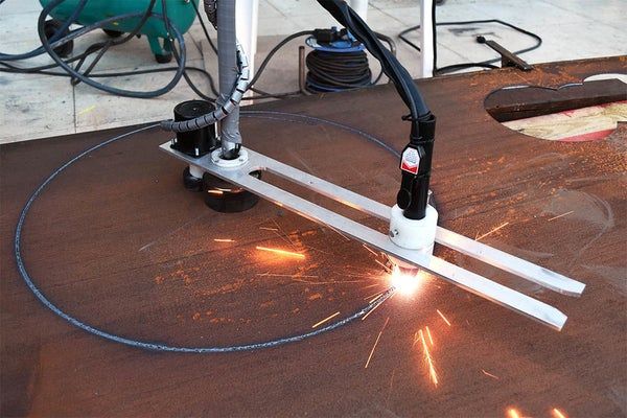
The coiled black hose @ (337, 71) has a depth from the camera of 2.68 m.
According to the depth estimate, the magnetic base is 1.47 m from the camera.
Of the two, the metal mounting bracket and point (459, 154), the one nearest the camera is the metal mounting bracket.
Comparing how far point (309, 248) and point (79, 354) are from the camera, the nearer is point (79, 354).
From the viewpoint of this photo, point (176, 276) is 1.33 m away.
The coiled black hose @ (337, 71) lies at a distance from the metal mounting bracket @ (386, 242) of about 1.47 m.
